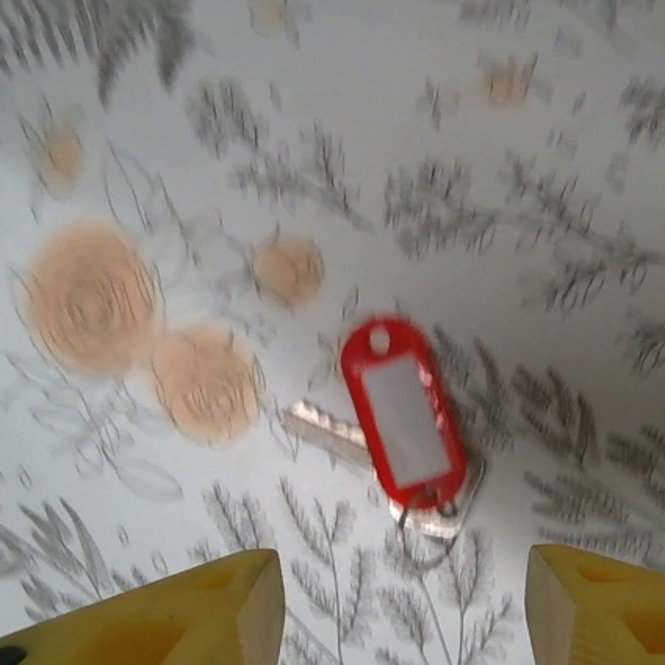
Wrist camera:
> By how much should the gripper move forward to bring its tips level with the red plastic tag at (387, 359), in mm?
Still 66mm.
